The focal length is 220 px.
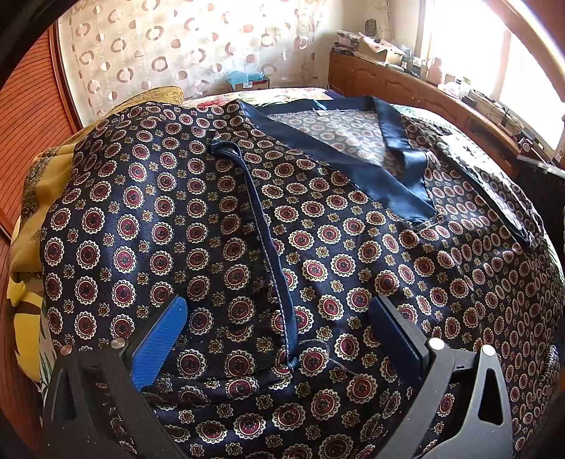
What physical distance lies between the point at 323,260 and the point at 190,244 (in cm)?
7.9

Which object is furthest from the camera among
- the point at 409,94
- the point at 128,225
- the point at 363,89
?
the point at 363,89

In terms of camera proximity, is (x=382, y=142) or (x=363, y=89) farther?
(x=363, y=89)

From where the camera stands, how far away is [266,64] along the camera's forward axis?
1.430m

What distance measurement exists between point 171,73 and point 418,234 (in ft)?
6.413

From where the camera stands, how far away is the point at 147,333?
0.224 feet

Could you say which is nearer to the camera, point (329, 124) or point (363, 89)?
point (329, 124)

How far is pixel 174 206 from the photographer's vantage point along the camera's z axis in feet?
0.434

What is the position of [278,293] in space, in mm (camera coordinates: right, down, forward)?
(0, 27, 106)

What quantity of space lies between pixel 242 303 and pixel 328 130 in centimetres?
20.5

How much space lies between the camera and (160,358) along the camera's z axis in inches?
2.76

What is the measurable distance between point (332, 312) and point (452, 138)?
1.139ft

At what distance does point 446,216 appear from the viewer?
0.143 metres

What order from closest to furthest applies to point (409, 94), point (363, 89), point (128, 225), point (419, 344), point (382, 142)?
point (419, 344) < point (128, 225) < point (382, 142) < point (409, 94) < point (363, 89)

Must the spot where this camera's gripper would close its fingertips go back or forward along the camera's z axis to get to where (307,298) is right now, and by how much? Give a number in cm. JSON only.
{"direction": "back", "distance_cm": 2.1}

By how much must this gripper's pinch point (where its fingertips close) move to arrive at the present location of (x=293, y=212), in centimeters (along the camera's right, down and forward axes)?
(1.1, -5.2, 1.5)

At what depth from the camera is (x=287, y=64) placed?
4.831 ft

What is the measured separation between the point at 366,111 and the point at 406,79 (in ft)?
4.308

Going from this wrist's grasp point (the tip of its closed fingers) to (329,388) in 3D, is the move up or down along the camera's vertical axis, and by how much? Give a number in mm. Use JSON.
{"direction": "down", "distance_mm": 32}

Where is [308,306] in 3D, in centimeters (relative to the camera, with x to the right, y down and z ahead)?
(1.6, 3.5, 10.7)

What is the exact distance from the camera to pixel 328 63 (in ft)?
5.053

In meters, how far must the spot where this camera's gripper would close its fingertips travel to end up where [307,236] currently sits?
0.040

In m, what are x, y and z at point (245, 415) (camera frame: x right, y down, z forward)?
(-0.014, 0.077, 0.071)

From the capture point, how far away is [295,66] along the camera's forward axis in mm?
1507

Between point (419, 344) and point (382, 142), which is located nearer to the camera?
point (419, 344)

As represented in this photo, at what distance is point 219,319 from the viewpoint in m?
0.101

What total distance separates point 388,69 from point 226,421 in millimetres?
1790
